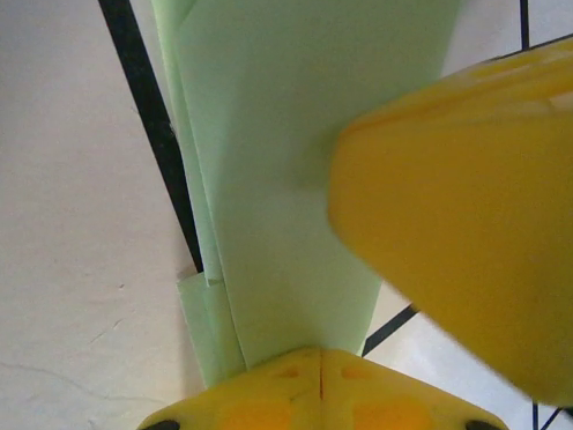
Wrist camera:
Camera distance of the surface at (272, 319)?
Answer: about 8.3 cm
Estimate the distance from the camera to the surface at (225, 162).
Answer: about 7.1 cm
Please tell me the depth of the surface at (223, 244) as seen from the camera.
Answer: about 7.5 cm
Is the surface at (195, 20) out past 20 cm from the camera?
Answer: no
